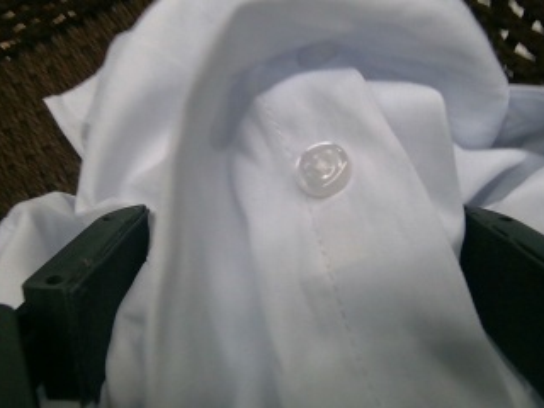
> Estimate depth: the point at (31, 187). Answer in cm.
It's 19.9 centimeters away.
> I need to know: is the point at (536, 269) over 10 centimeters from the camera? Reply YES or NO.
NO.
> how about the point at (63, 70), is it farther than 10 centimeters from the camera
Reply YES or NO.
YES.
> Which object lies further away from the lens, the point at (121, 24) or the point at (79, 136)?
The point at (121, 24), it's more distant.
> How far is the point at (19, 96) from where the picture was taken in cm?
It's about 22.3 centimeters away.
> How far off is the point at (67, 123) from whoever took this picture in cm?
It's roughly 20.9 centimeters from the lens.
> How far off is the point at (536, 269) from the point at (67, 123) in cm?
Estimated: 22.7 centimeters.
